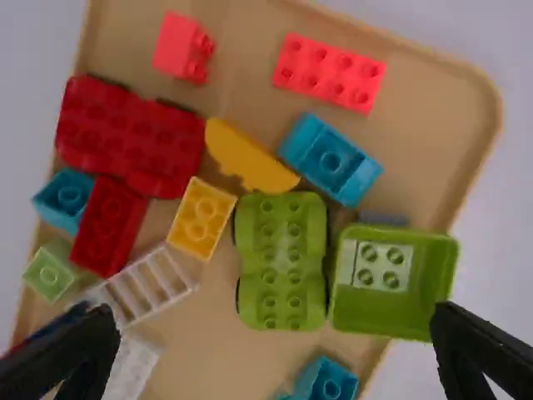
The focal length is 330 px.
- up/down in my cam frame to face the yellow curved block seen at 239,157
- up
- By how much, and which way, is the yellow curved block seen at 239,157 off to the side of the gripper, in inches?
- 0.8 in left
- What's the depth of the yellow curved block seen at 239,157 in this frame, in inches?
- 7.6 in
